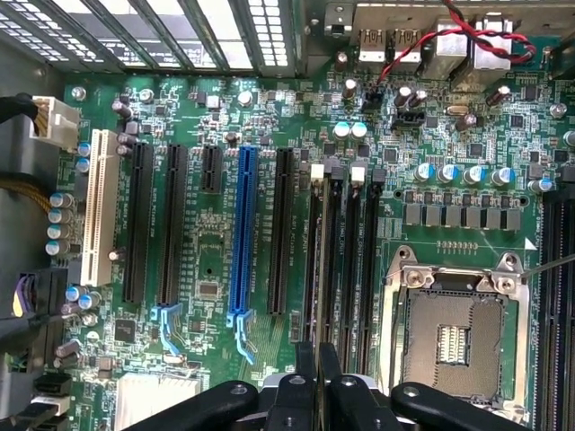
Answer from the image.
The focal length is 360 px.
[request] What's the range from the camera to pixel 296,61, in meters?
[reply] About 0.185 m.
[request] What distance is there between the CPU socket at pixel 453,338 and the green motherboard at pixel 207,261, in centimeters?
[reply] My estimate is 14.2 cm.
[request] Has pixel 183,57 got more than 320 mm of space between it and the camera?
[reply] nope
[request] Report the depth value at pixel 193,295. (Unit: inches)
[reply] Roughly 8.0 in from the viewpoint.
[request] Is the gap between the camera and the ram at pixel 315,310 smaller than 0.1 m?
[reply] nope
